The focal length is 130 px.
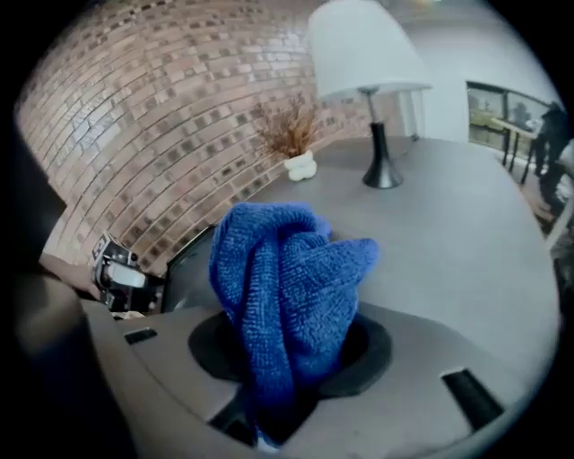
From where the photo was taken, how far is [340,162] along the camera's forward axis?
441 millimetres

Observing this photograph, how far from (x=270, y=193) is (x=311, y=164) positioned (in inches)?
6.83

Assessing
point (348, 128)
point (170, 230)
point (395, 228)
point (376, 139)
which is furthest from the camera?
point (348, 128)

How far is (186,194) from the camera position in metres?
0.480

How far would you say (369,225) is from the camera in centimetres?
20.7

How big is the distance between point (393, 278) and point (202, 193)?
0.658m

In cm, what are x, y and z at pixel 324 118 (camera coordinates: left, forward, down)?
(-24.8, 75.3, -73.3)

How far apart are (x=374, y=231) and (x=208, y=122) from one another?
0.681 meters

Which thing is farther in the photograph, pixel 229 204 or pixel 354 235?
pixel 229 204

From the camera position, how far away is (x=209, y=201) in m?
0.546

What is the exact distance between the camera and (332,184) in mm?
352

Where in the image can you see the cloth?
(287, 278)

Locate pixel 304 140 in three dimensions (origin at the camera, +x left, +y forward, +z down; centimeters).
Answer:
(-4.9, 35.0, -25.2)

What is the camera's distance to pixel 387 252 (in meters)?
0.161

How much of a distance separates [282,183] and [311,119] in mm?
248

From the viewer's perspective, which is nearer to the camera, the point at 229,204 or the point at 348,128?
the point at 229,204

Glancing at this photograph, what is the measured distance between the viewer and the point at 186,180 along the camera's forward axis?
46.4 cm

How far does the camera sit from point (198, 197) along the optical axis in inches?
20.23
